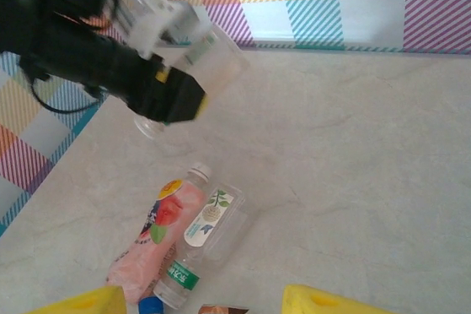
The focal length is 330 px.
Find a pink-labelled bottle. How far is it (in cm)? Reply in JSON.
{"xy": [136, 271], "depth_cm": 40.8}
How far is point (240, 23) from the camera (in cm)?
62.9
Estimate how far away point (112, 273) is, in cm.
41.7
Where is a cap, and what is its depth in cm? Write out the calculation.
Location: (149, 306)
Endpoints: (138, 309), (163, 305)
Span in pixels = sqrt((163 - 138)^2 + (309 - 305)^2) = 25 px
Actual span ≈ 3.0 cm
Depth = focal length * actual span / span in pixels = 330 * 3.0 / 25 = 39.6 cm
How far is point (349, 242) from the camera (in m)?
0.37
